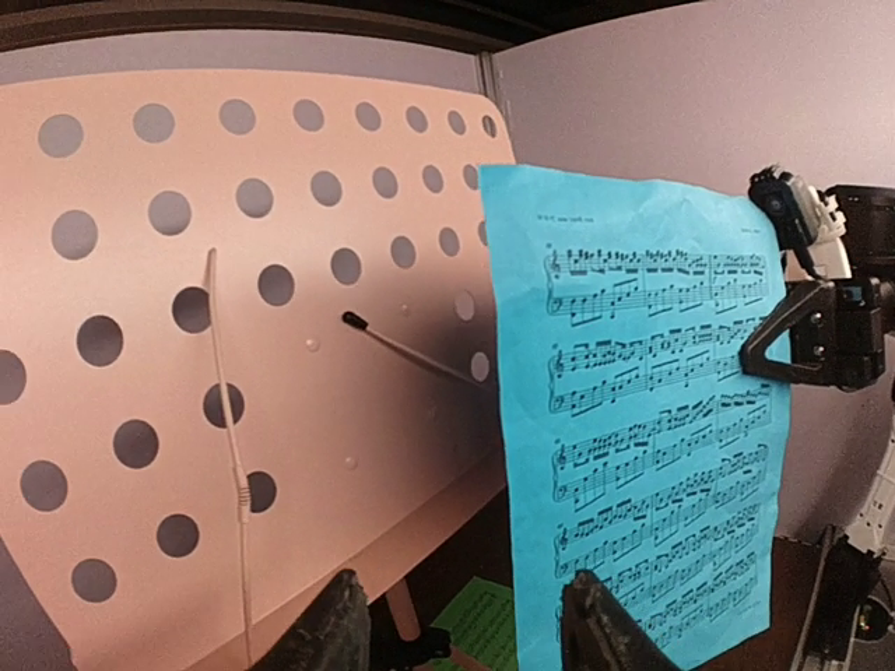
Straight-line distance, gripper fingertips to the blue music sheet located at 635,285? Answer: 14.6 cm
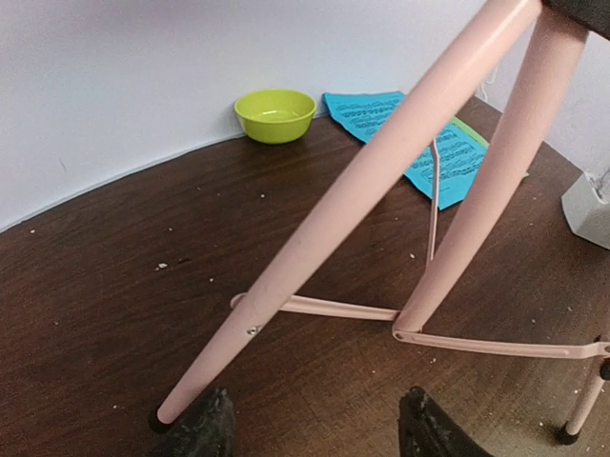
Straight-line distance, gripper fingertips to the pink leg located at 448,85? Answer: 9.9 cm
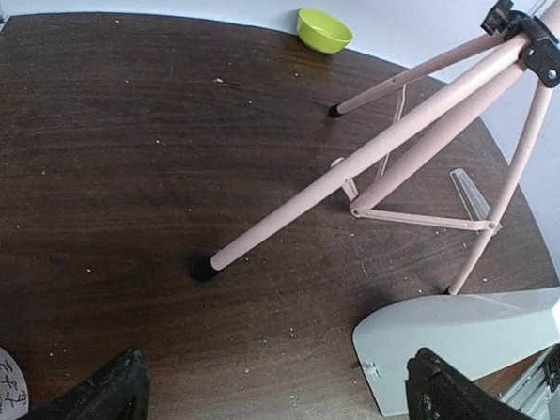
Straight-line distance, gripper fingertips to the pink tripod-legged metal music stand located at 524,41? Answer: 22.1 cm
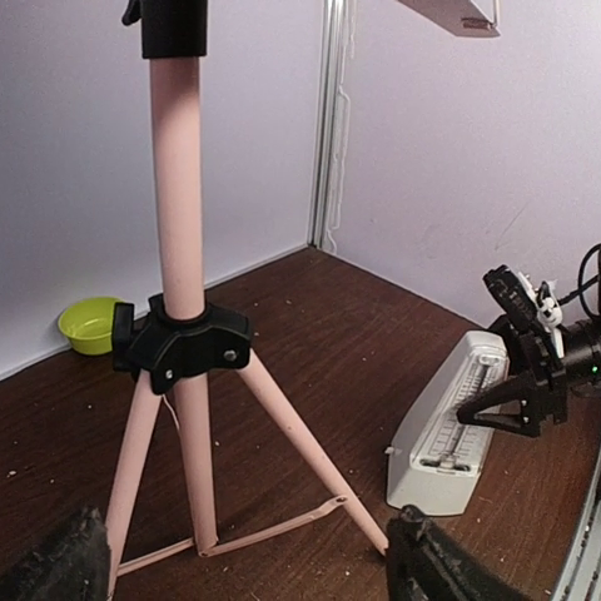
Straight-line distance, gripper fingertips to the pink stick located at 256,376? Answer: 12.4 cm
